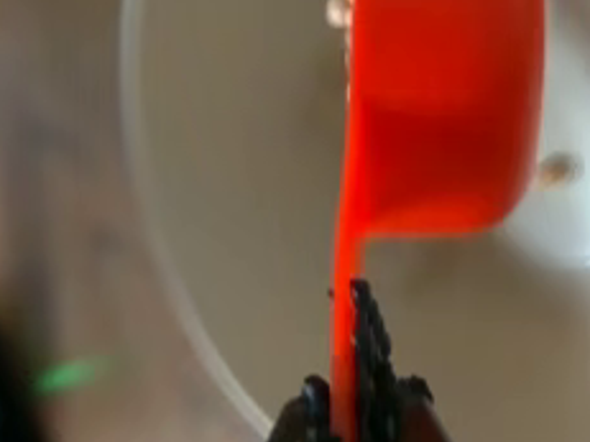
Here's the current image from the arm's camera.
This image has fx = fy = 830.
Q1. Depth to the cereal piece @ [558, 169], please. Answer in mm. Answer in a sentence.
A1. The cereal piece @ [558, 169] has a depth from the camera of 199 millimeters.

